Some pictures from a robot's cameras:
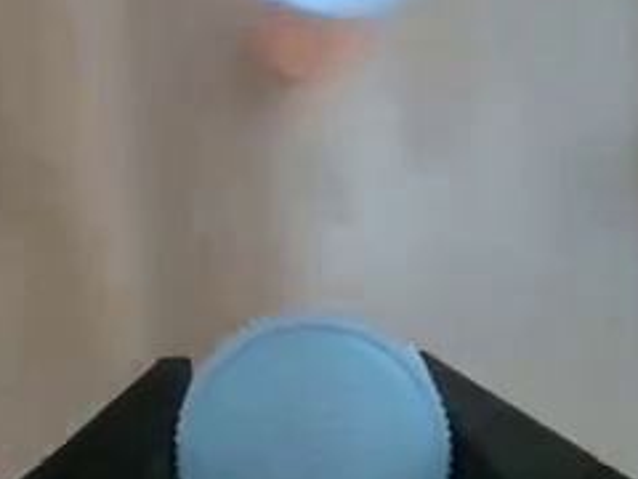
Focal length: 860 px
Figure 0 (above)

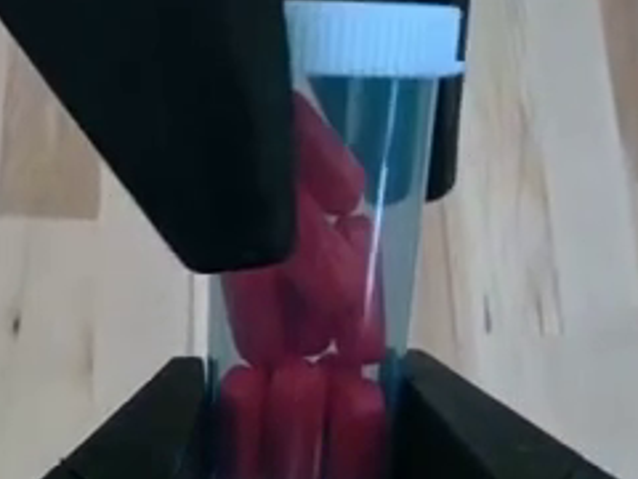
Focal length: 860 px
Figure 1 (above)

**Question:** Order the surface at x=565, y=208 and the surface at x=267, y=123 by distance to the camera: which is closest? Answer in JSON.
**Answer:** {"result": "surface at x=267, y=123"}

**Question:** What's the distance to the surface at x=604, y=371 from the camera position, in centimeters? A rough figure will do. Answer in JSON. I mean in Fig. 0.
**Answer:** {"result_cm": 22}

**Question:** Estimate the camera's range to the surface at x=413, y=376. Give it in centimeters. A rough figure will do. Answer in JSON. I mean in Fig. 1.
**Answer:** {"result_cm": 10}

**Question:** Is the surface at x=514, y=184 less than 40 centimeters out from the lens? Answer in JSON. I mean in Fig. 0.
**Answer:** {"result": true}

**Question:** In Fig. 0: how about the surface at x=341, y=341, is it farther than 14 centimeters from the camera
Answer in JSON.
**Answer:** {"result": false}

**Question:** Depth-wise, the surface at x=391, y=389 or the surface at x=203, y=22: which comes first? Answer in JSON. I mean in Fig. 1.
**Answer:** {"result": "surface at x=203, y=22"}

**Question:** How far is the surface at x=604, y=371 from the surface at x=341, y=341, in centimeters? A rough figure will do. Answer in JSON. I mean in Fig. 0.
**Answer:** {"result_cm": 15}

